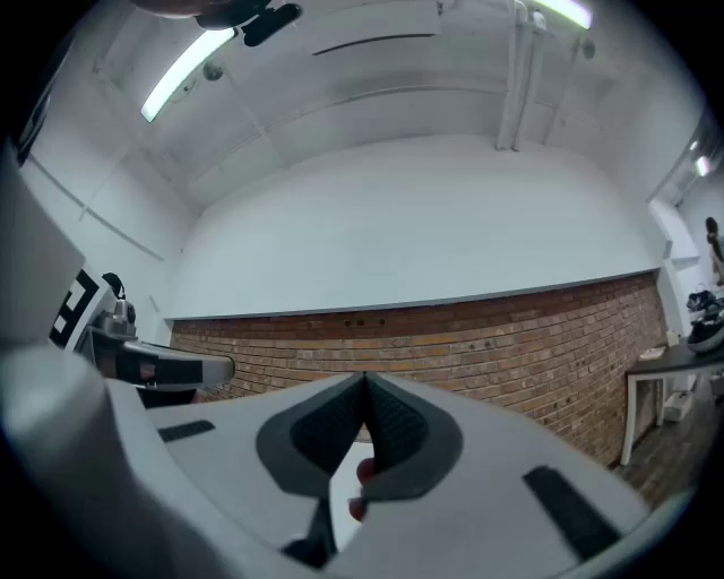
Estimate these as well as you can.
Q: what is distance between pixel (281, 273) and pixel (506, 279)
1. 247.5 cm
2. 127.3 cm
3. 65.5 cm
4. 33.7 cm
A: 2. 127.3 cm
Q: In this picture, how far from the camera is pixel (367, 329)?
1. 91.6 cm
2. 170.2 cm
A: 1. 91.6 cm
Q: Which lies at a shorter distance from the camera: pixel (506, 279) or pixel (213, 231)?
1. pixel (506, 279)
2. pixel (213, 231)
A: 1. pixel (506, 279)
Q: Is the gap between the camera and pixel (281, 273) smaller than 200 cm?
1. No
2. Yes
A: 2. Yes
Q: Looking from the camera, how much further away is pixel (256, 219) than pixel (372, 277)?
1. 28.0 cm
2. 95.3 cm
3. 51.6 cm
4. 15.2 cm
A: 3. 51.6 cm
Q: What's the distance from my viewpoint to pixel (342, 181)?
1. 80.0 cm
2. 206.5 cm
3. 49.8 cm
4. 128.5 cm
A: 4. 128.5 cm
